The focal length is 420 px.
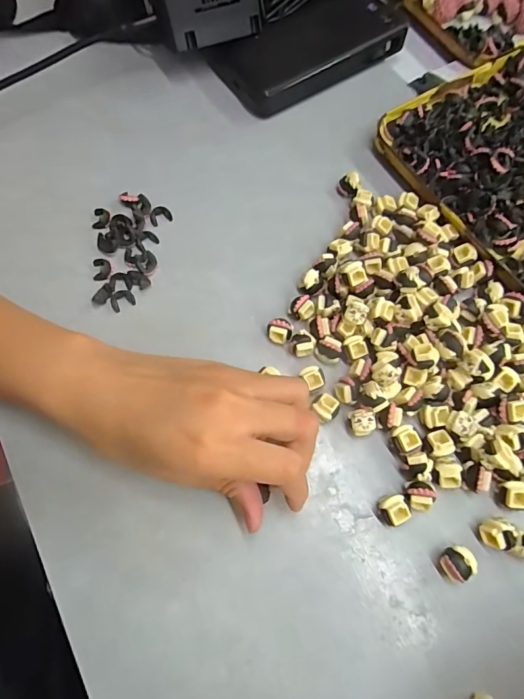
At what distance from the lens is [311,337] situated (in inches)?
10.35

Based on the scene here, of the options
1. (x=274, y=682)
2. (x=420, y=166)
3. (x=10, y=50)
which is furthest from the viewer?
(x=10, y=50)

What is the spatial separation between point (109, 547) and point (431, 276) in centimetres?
25.7

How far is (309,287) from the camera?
28.2 cm

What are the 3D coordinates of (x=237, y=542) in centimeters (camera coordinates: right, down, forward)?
(-1.3, 10.5, 23.1)

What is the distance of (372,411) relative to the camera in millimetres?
244

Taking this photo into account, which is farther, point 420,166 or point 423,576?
point 420,166

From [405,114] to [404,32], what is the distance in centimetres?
9.9

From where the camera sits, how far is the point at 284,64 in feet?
1.114

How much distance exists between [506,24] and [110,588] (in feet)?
1.815

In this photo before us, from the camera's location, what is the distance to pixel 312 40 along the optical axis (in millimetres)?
352

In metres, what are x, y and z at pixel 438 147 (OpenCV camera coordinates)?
(0.133, -0.152, 0.318)

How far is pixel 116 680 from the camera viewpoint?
0.680ft

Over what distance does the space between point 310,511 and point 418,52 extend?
1.350 ft

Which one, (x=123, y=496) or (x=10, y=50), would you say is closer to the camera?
(x=123, y=496)

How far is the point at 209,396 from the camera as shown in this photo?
201 millimetres

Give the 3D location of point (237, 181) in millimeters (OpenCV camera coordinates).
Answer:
(-19, -132, 330)

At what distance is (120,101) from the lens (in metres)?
0.352

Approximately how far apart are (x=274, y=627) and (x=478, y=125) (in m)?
0.379

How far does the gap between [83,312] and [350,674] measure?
261mm

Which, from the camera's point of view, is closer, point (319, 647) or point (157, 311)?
point (319, 647)

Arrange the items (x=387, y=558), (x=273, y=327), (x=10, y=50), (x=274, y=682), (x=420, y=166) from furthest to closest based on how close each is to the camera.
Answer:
1. (x=10, y=50)
2. (x=420, y=166)
3. (x=273, y=327)
4. (x=387, y=558)
5. (x=274, y=682)

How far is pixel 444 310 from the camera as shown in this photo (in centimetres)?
25.7
